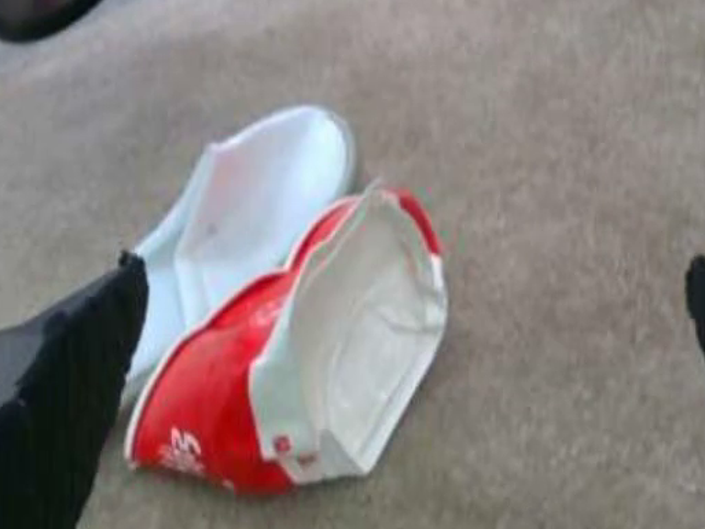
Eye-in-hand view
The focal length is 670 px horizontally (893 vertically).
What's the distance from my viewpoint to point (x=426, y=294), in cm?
30.5 cm.
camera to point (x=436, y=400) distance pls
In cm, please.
30.5 cm.
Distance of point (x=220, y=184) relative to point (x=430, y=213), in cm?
12.5 cm.
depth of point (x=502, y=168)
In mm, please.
427 mm.
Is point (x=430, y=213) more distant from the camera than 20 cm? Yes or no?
Yes.
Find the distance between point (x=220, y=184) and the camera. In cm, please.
38.4 cm.
